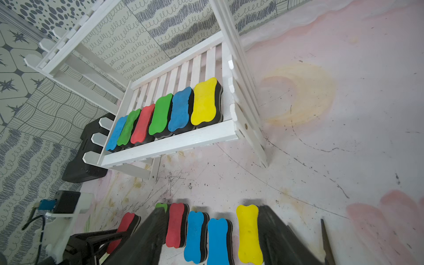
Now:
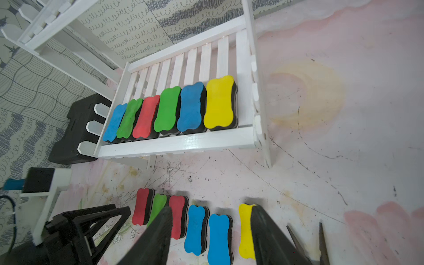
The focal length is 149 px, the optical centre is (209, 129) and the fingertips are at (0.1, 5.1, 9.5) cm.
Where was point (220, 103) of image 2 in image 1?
[205, 102]
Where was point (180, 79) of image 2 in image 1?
[174, 90]
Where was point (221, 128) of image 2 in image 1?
[207, 124]
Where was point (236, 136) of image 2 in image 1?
[219, 129]
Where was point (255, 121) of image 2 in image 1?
[231, 109]
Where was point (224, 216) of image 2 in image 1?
[223, 220]
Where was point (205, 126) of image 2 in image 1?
[192, 124]
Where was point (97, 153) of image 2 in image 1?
[100, 162]
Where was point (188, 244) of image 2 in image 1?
[187, 253]
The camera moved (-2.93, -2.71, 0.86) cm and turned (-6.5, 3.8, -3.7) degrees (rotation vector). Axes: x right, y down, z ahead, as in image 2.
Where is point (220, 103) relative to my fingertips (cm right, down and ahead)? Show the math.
Match in image 1: (205, 102)
Lens distortion: small
Corrected for the turn = (205, 102) rotated by (6.5, -3.8, 3.7) degrees = (197, 83)
Shift in x = 197 - 220 = -23 px
Pixels from centre = 197 - 209 = -12 px
Depth = (focal length * move right - pixels from centre * move ahead) / shift = (149 * (-2.93) - (-12) * 0.86) / (-23) = (-436.57 - (-10.32)) / (-23) = -426.25 / (-23) = 18.5 cm
Right of the camera: about 1.4 cm
Down from the camera: about -3.0 cm
From the fingertips = (right, down, depth) - fingertips = (1.4, -3.0, 18.5) - (0.1, 5.1, 9.5) = (1.3, -8.1, 9.0) cm
Between the fingers? no
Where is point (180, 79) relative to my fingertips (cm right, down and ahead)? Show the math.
Match in image 1: (174, 90)
Lens distortion: small
Corrected for the turn = (174, 90) rotated by (6.5, -3.8, 3.7) degrees = (165, 68)
Shift in x = 165 - 180 = -15 px
Pixels from centre = 165 - 209 = -44 px
Depth = (focal length * move right - pixels from centre * move ahead) / shift = (149 * (-2.93) - (-44) * 0.86) / (-15) = (-436.57 - (-37.84)) / (-15) = -398.73 / (-15) = 26.6 cm
Right of the camera: about -5.3 cm
Down from the camera: about -8.3 cm
From the fingertips = (right, down, depth) - fingertips = (-5.3, -8.3, 26.6) - (0.1, 5.1, 9.5) = (-5.4, -13.4, 17.1) cm
Between the fingers? no
